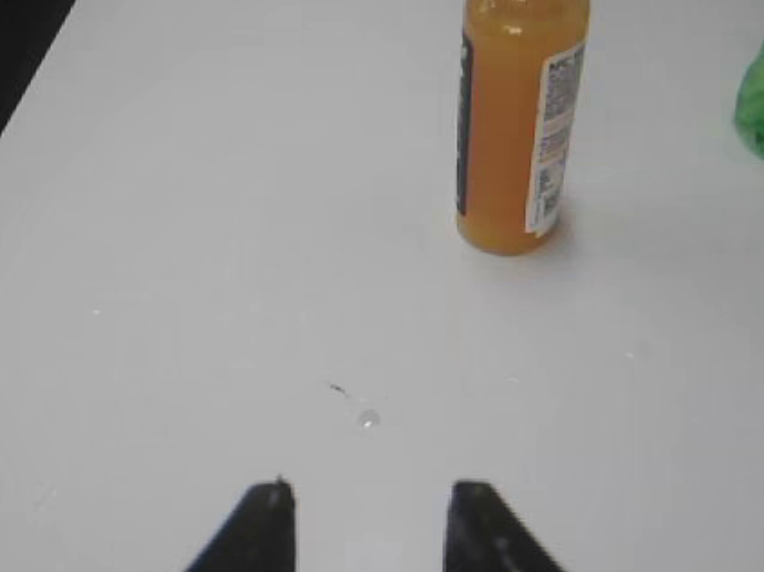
which side of the image does the orange juice bottle need to move toward to line up with the gripper? Left
Should the gripper move down or up in the image if it needs to back off from the orange juice bottle? Down
